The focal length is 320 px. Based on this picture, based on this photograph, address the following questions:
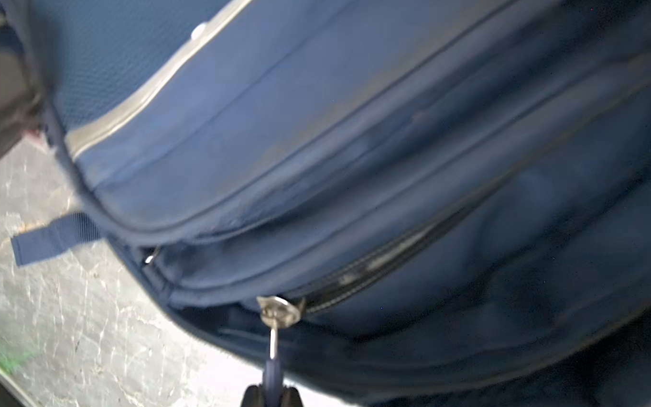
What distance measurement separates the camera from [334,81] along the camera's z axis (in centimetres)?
8.9

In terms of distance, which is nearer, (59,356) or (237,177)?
(237,177)

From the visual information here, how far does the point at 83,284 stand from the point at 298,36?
0.786ft

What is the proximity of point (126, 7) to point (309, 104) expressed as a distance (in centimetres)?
7.8

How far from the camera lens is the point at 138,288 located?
20.7cm

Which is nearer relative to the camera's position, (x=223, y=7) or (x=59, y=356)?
(x=223, y=7)

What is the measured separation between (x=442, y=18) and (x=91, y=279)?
0.262 metres

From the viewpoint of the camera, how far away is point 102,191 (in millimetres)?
100

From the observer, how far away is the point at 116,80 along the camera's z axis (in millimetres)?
102

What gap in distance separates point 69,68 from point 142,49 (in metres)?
0.035

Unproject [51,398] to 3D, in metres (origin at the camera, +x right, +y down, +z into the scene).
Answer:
(-0.226, 0.151, 0.226)

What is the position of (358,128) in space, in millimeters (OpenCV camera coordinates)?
(8, -18, 88)

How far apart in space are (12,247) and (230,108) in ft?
0.939

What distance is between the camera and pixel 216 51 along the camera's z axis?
9.5cm

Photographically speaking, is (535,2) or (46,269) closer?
(535,2)

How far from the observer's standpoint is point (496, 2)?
0.277ft

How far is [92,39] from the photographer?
10.8cm

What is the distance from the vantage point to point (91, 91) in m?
0.103

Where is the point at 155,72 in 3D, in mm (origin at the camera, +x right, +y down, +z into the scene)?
(-55, -40, 98)

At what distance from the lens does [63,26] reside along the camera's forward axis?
11.6 centimetres

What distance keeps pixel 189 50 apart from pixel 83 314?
0.226 metres
